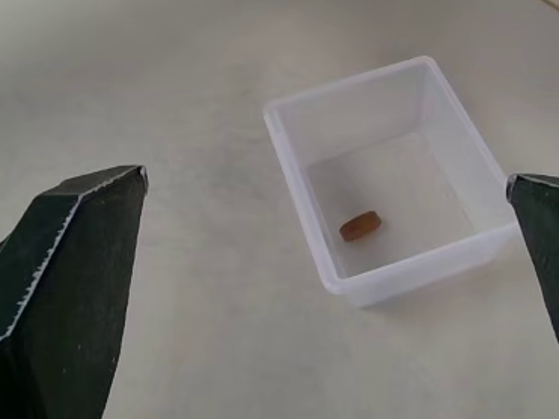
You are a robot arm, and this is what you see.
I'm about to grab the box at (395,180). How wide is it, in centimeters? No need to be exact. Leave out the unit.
8
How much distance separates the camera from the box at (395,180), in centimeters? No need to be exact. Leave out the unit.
26
